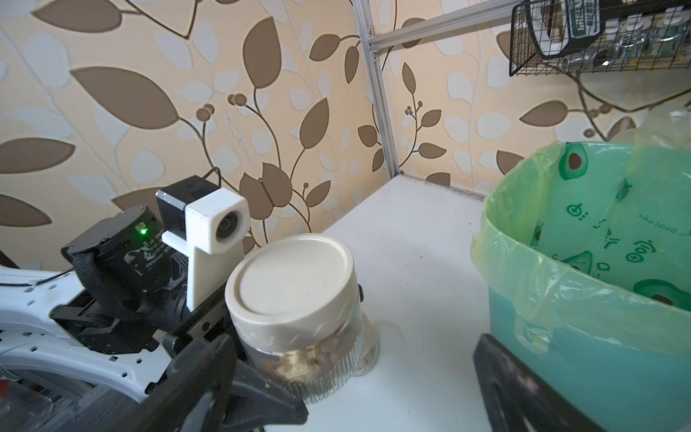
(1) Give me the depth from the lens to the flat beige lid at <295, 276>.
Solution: 5.9 inches
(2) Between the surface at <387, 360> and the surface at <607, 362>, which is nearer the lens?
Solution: The surface at <607, 362>
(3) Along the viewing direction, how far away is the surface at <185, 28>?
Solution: 19.9 inches
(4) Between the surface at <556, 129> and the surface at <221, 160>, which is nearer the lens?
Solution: The surface at <556, 129>
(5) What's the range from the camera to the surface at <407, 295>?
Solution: 20.3 inches
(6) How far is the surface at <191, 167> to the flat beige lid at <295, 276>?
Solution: 22.2 inches
